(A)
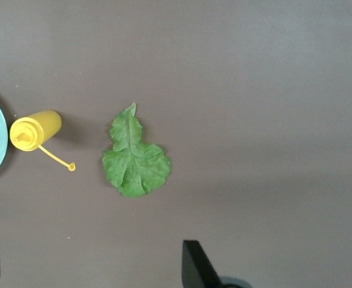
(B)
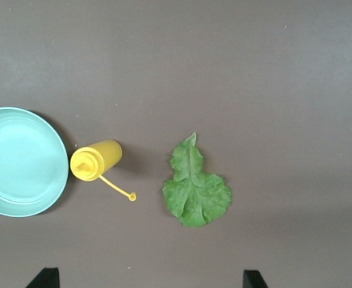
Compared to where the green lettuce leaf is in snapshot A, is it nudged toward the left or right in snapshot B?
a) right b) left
a)
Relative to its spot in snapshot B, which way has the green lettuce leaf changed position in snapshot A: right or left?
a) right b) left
b)
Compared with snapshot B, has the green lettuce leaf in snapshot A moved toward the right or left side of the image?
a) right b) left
b)
